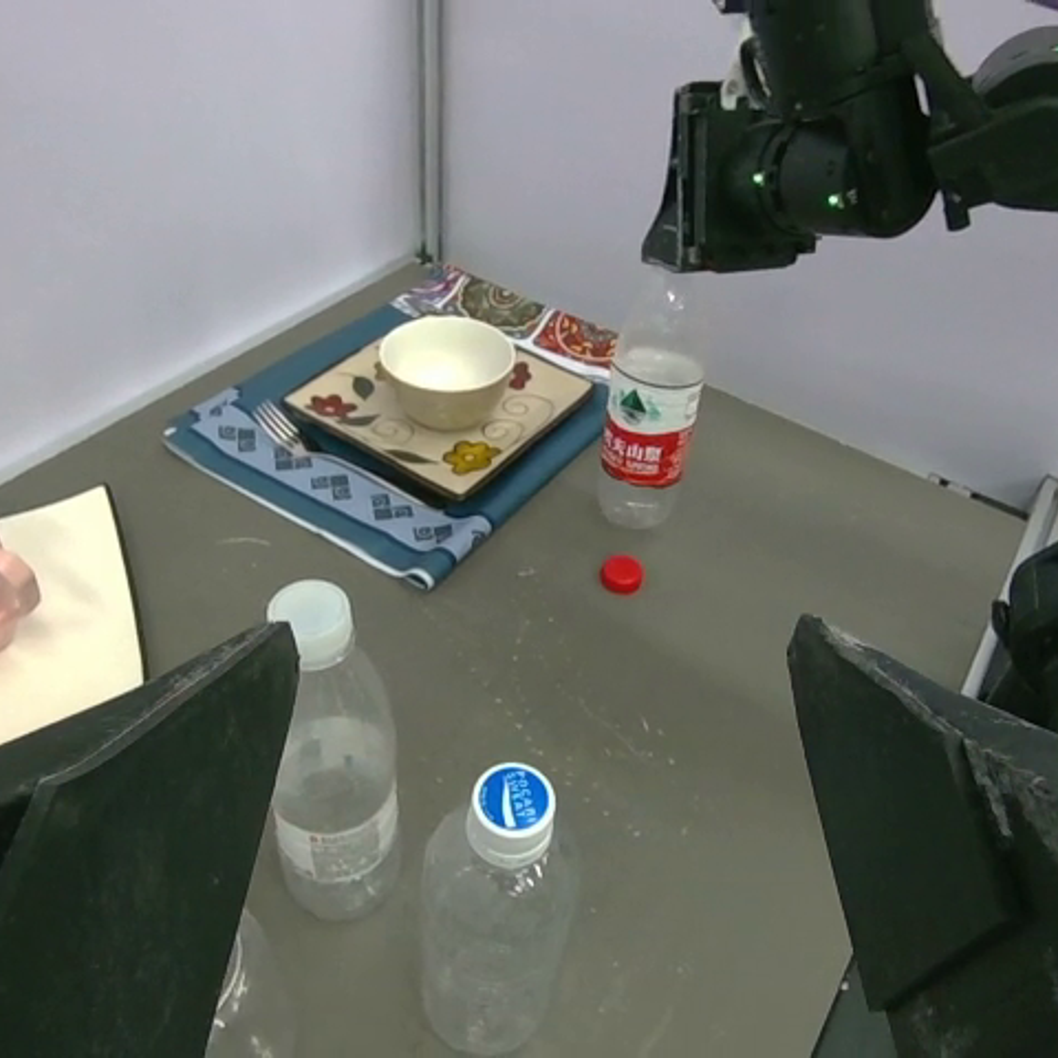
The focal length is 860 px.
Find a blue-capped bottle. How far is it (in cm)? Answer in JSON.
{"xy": [494, 904], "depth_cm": 31.9}
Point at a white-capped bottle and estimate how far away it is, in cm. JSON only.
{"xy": [329, 750], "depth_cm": 36.3}
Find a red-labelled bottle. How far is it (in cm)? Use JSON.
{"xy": [651, 430], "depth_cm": 62.1}
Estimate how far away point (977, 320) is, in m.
0.752
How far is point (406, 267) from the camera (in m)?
1.008
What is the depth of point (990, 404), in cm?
78.5
